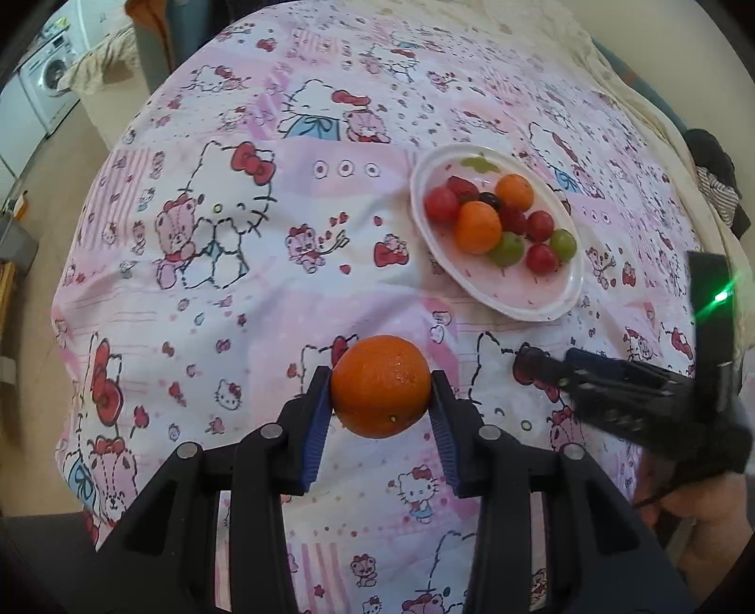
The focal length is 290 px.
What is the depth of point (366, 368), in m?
0.101
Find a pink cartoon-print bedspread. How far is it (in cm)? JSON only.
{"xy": [247, 237], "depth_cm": 20.1}
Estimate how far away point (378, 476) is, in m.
0.158
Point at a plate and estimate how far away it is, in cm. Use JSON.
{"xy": [512, 291], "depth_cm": 24.3}
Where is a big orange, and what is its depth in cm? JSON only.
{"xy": [381, 378], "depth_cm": 9.9}
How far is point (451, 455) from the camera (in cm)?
7.3
